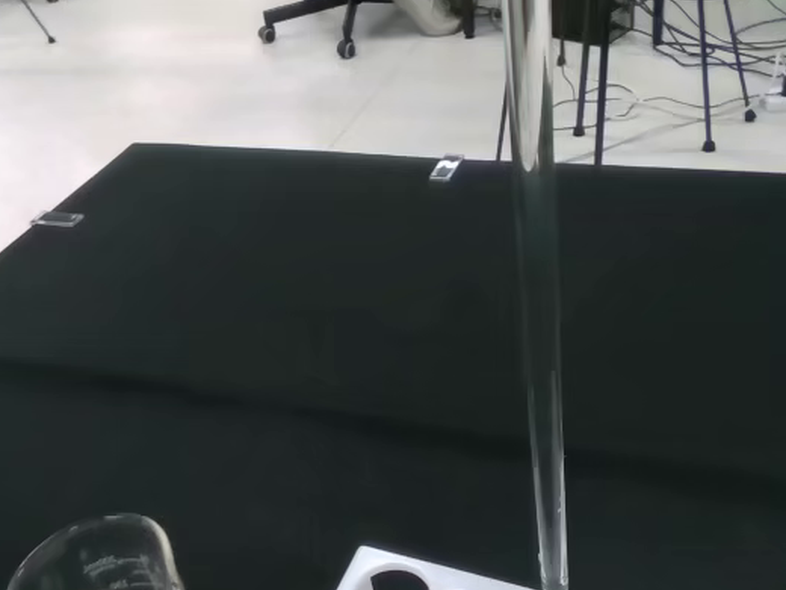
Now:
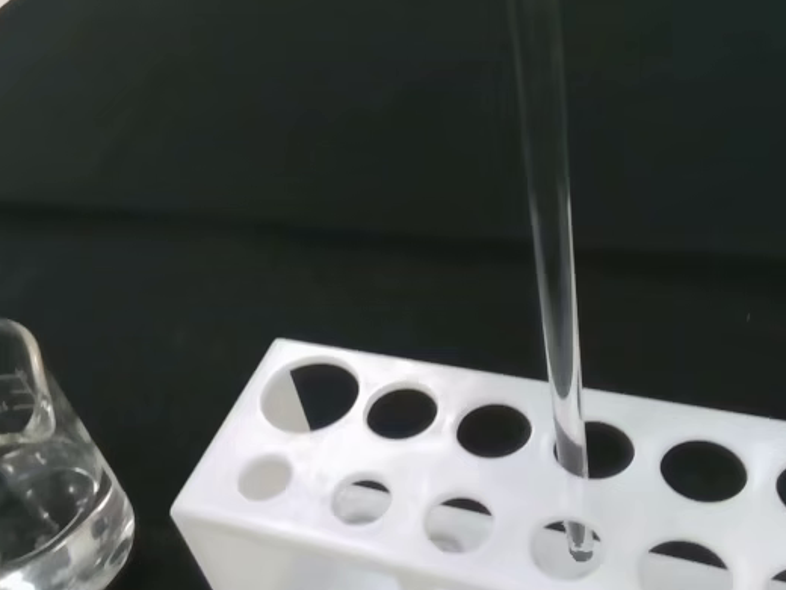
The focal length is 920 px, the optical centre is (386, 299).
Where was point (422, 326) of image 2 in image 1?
[467, 515]
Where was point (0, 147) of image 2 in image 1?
[94, 319]
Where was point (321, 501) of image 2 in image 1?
out of view
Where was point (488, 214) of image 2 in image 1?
[523, 412]
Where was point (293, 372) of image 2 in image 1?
[373, 577]
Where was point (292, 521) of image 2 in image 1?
out of view
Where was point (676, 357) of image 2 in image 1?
[685, 561]
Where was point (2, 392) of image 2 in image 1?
[125, 572]
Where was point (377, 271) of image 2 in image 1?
[427, 460]
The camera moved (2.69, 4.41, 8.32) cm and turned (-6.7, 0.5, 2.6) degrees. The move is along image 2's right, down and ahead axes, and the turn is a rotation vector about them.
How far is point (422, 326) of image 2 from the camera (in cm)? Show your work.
Same point in image 1: (467, 515)
Lens distortion: small
With the camera's turn undone = (467, 515) rotated by (6.7, -0.5, -2.6) degrees = (464, 400)
Disparity in y = 400 - 326 = 74 px
Pixels from centre = 400 - 299 = 101 px
Depth = (focal length × move down - pixels from centre × move ahead) / disparity = (920 × 4.41 - 101 × 8.32) / 74 = (4057.2 - 840.32) / 74 = 3216.88 / 74 = 43.5 cm
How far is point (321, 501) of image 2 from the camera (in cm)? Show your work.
Same point in image 1: out of view, so can't triangulate
Estimated depth ≈ 25.6 cm
